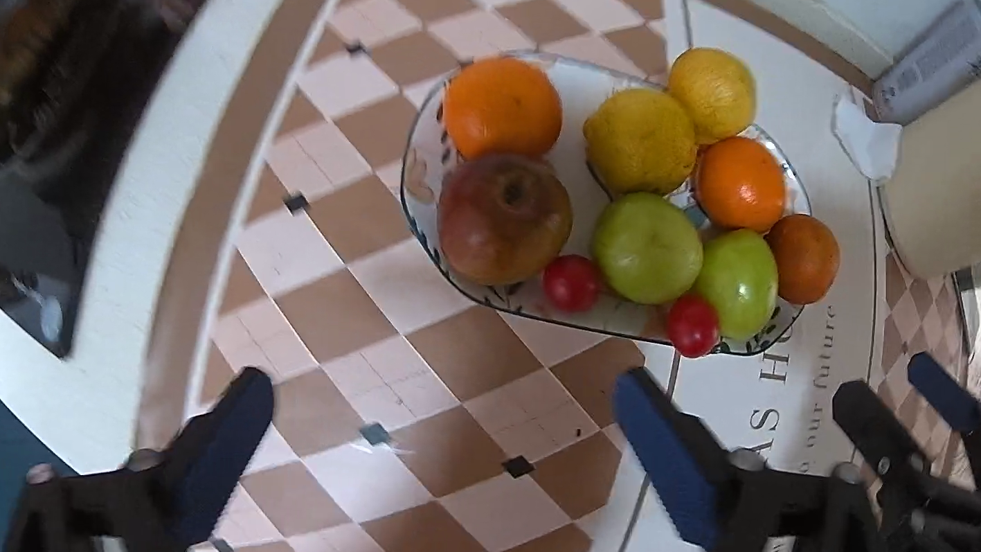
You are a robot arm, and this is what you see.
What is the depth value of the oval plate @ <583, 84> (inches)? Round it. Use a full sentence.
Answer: The distance from the camera to the oval plate @ <583, 84> is 10 inches.
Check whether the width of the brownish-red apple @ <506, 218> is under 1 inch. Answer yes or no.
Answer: No.
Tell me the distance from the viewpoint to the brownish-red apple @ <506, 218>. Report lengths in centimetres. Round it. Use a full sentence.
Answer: From the lens, the brownish-red apple @ <506, 218> is about 18 centimetres away.
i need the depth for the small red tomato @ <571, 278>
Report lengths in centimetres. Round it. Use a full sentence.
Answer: The small red tomato @ <571, 278> has a depth from the camera of 20 centimetres.
